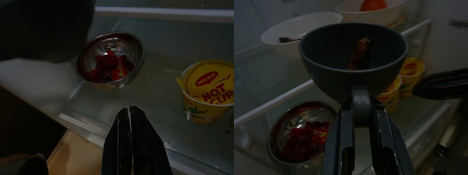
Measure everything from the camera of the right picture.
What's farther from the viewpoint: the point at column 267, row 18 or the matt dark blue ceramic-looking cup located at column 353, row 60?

The point at column 267, row 18

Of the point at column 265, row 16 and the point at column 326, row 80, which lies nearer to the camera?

The point at column 326, row 80

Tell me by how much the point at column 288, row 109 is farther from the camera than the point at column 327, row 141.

Approx. 13.0 in

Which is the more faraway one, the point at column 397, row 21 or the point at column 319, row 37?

The point at column 397, row 21

